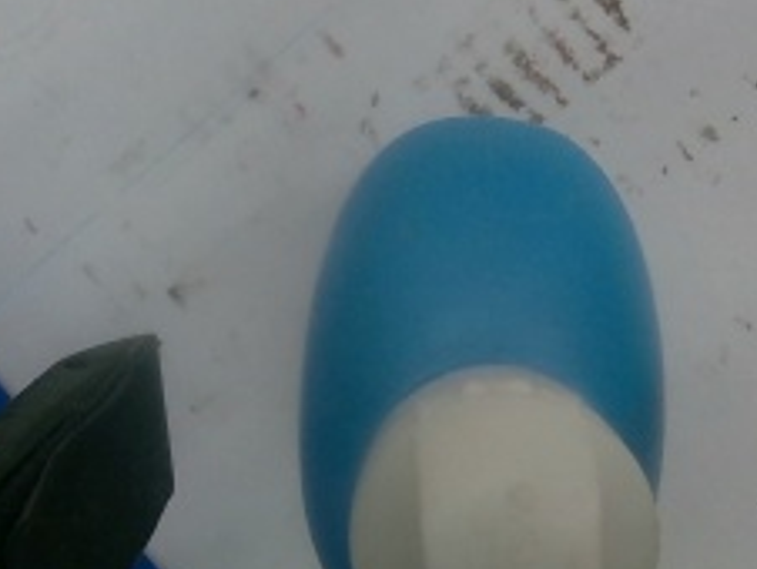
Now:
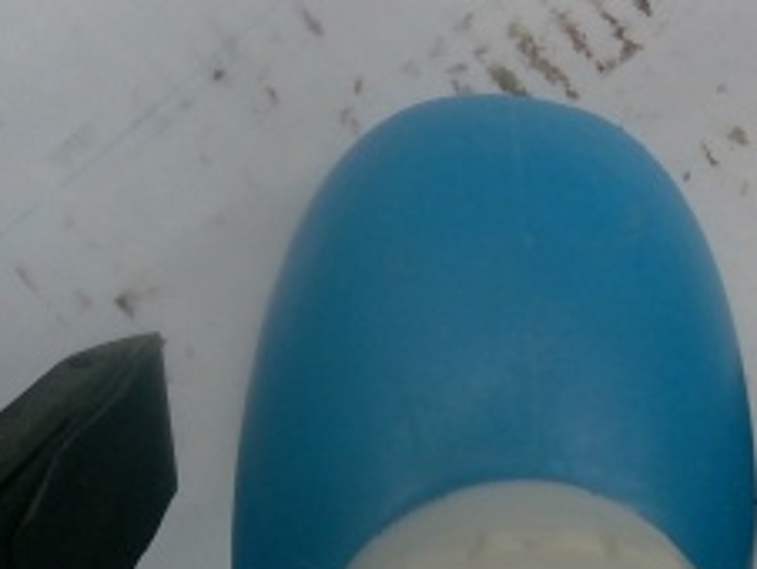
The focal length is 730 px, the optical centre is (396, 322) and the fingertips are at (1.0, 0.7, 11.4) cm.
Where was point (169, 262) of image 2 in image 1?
[213, 257]
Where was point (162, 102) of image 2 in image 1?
[206, 118]
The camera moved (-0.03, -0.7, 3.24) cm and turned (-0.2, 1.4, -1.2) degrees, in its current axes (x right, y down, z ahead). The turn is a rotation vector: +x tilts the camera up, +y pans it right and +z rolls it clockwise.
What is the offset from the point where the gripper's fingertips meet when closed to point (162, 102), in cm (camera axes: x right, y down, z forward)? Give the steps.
Match in image 1: (206, 118)
Lens distortion: small
Corrected for the turn = (206, 118) rotated by (0.2, -1.4, 1.2) degrees = (191, 110)
Shift in x = 191 - 162 = 29 px
Pixels from centre = 191 - 396 = -205 px
Depth = (focal length · move right - pixels from centre · move ahead) / shift = (730 · (-0.03) - (-205) · 3.24) / 29 = (-21.9 - (-664.2)) / 29 = 642.3 / 29 = 22.1 cm
Right of the camera = (x - centre x) · depth / focal length = (162 - 396) · 22.1 / 730 = -7.1 cm
Down from the camera = (y - centre y) · depth / focal length = (102 - 322) · 22.1 / 730 = -6.7 cm
Offset = (right, down, depth) - fingertips = (-7.1, -6.7, 22.1) - (1.0, 0.7, 11.4) = (-8.1, -7.4, 10.7) cm
Is that point where the fingertips would close? no
